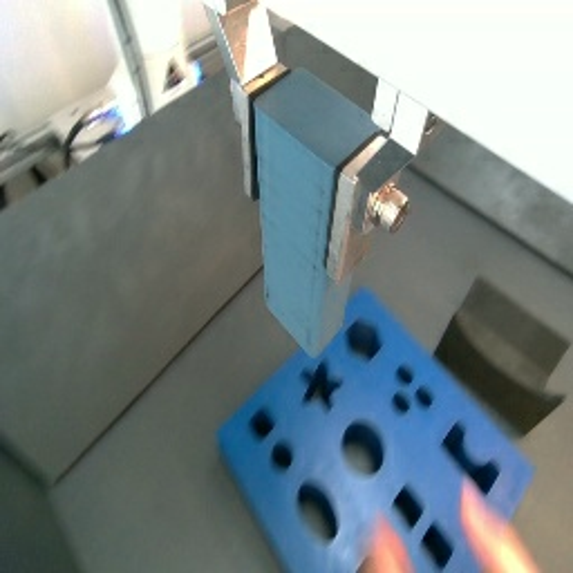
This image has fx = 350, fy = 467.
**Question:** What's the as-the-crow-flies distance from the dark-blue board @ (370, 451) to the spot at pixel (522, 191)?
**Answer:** about 40.6 centimeters

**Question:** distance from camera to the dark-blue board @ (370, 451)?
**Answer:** about 38.7 centimeters

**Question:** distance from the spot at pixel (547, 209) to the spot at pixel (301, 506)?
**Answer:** about 49.1 centimeters

